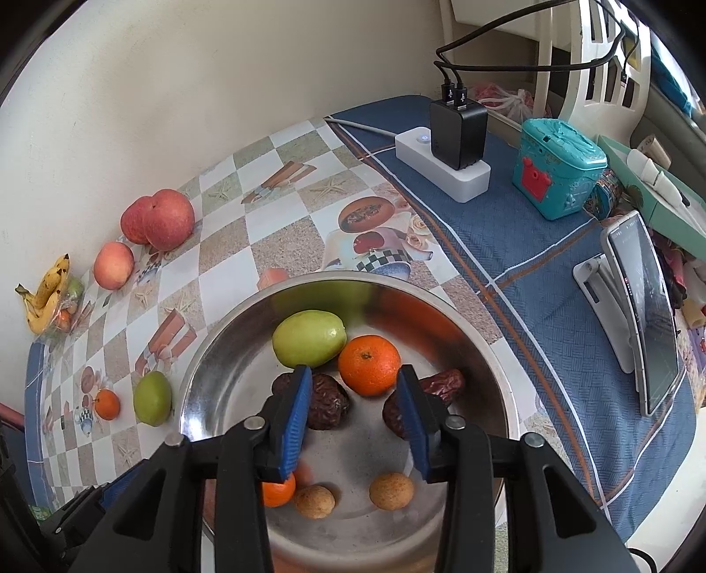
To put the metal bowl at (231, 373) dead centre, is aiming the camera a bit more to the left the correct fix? yes
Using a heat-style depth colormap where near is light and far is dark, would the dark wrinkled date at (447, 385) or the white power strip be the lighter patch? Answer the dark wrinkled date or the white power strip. the dark wrinkled date
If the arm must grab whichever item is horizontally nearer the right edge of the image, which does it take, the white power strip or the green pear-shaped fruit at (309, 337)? the white power strip
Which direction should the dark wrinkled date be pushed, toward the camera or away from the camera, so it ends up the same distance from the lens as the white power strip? away from the camera
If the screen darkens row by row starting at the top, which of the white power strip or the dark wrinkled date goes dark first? the white power strip
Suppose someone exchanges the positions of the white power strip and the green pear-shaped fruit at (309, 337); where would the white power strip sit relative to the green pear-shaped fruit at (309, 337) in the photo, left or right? left
